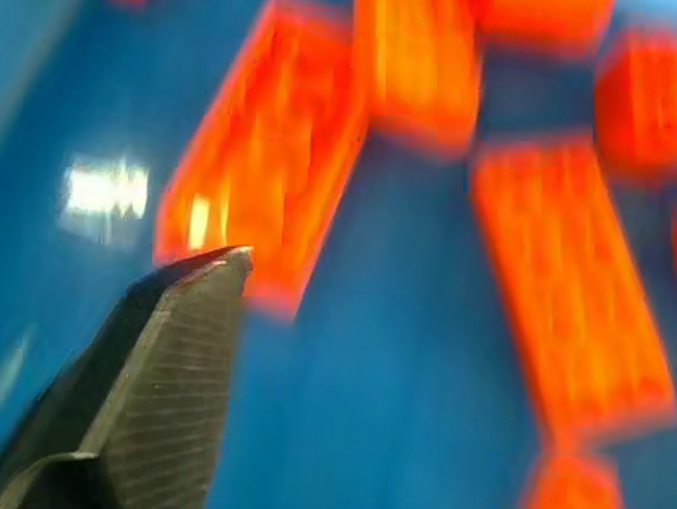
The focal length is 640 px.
### How far away from the viewer does pixel (230, 313) sit? Report lengths in cm. Leave out the unit.
9.5

### What's the spatial distance between pixel (410, 373) and pixel (331, 143)? Report lengths in cm. Leave out the unit.
5.7

### How far apart are pixel (315, 38) and pixel (376, 81) in real space, point to point? Report lengths in cm. Leave out the unit.
2.3

### What's the z-distance of pixel (281, 321) from the camera? Report lengths in cm. Leave out the unit.
14.5

### Is pixel (331, 143) nearer than 30 centimetres to the camera or not? (Y/N)
Y.

